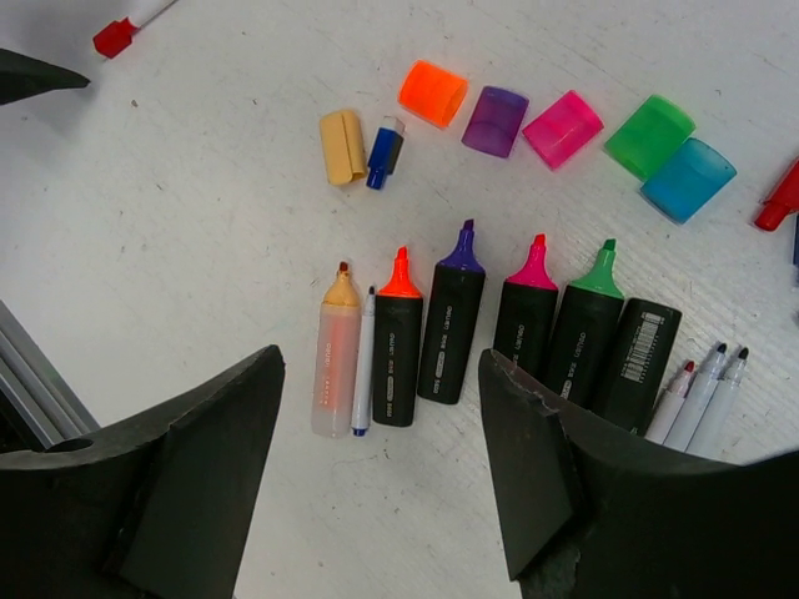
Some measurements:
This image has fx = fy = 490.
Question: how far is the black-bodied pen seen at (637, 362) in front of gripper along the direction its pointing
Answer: The black-bodied pen seen at (637, 362) lies ahead of the gripper tips, along the gripper axis, by 0.044 meters.

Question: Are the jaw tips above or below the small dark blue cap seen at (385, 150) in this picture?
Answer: In the picture, the jaw tips are below the small dark blue cap seen at (385, 150).

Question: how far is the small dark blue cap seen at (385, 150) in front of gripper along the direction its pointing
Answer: The small dark blue cap seen at (385, 150) lies ahead of the gripper tips, along the gripper axis, by 0.158 meters.

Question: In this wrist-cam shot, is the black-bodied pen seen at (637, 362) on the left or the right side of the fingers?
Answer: For alignment with the black-bodied pen seen at (637, 362), the direction of travel is right.

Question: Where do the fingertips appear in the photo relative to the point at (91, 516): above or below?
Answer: The fingertips appear above the point at (91, 516) in the photo.

